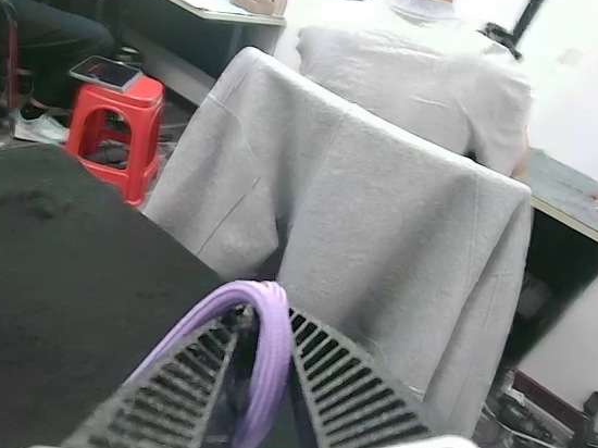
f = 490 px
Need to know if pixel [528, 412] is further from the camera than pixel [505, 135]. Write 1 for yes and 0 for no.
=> 1
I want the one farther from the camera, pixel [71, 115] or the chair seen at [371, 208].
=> pixel [71, 115]
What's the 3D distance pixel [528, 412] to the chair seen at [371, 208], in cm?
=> 130.0 cm
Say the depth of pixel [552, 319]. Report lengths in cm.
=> 166.8 cm
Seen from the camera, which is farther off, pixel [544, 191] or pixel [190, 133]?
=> pixel [544, 191]
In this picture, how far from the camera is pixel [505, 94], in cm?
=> 82.7 cm
